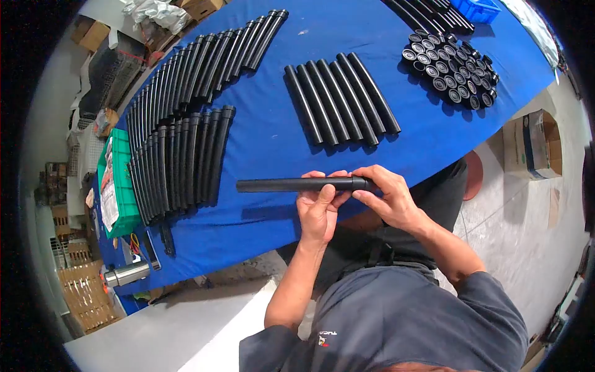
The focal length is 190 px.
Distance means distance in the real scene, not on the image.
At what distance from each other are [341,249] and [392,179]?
25.0cm

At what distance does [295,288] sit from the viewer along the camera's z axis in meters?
0.342

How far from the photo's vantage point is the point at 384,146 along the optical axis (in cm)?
36.4

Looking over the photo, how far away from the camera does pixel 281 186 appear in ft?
1.134

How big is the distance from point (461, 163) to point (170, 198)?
81.9 cm

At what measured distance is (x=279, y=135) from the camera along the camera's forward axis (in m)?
0.415

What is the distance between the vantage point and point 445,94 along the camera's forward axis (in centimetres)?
31.9

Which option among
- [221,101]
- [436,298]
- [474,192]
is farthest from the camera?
[474,192]

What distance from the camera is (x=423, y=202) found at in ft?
1.346

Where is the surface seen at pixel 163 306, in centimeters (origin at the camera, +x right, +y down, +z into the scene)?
(-103.6, 83.9, 85.1)

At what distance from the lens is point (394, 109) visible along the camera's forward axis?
0.351m

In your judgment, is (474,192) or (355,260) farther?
(474,192)

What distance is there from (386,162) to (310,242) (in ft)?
0.728

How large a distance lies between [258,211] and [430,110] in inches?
18.23

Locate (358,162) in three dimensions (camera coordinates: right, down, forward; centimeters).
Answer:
(10.3, -5.4, 38.0)

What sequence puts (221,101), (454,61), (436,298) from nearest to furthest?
(436,298) → (454,61) → (221,101)

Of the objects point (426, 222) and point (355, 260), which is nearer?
point (426, 222)

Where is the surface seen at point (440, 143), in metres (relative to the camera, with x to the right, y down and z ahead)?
(0.296, -0.101, 0.339)

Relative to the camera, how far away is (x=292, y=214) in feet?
1.361

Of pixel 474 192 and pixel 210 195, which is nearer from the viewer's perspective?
pixel 210 195

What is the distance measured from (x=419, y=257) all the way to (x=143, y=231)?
952 mm

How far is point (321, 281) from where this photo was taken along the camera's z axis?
0.440m

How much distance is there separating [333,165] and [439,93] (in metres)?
0.317
